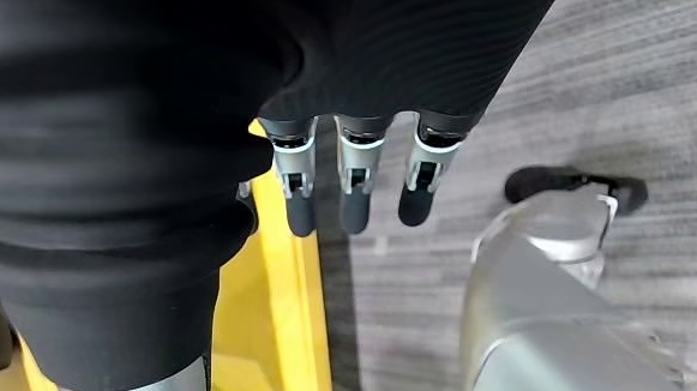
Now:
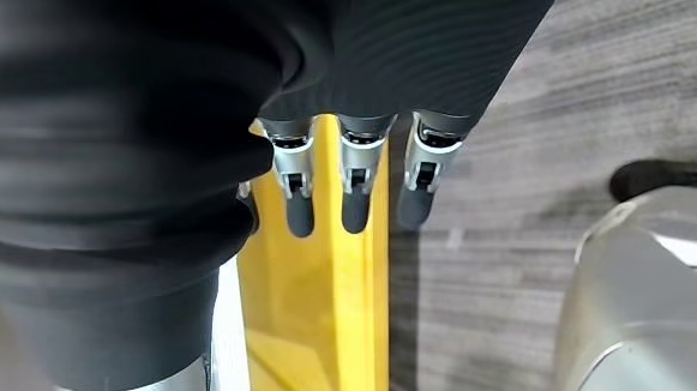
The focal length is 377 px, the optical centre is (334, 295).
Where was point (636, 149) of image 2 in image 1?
[523, 157]
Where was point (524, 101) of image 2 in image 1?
hidden
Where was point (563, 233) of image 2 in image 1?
[470, 235]
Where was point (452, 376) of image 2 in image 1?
[392, 373]
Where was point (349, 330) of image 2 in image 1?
[289, 339]
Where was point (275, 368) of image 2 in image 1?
[220, 386]
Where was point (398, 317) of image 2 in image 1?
[338, 322]
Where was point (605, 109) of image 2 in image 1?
[495, 124]
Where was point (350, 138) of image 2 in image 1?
on the gripper
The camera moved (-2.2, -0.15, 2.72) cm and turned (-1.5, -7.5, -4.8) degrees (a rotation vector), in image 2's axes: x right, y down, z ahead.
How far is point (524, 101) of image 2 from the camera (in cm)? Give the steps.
In image 1: hidden, so can't triangulate
Estimated depth: about 55.0 cm
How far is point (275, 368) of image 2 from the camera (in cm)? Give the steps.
In image 1: (220, 386)
Lens distortion: small
With the camera's turn undone = (220, 386) rotated by (1.5, 7.5, 4.8) degrees = (266, 366)
Parallax in x = 266 - 275 = -9 px, too small to triangulate
Estimated depth: about 78.1 cm
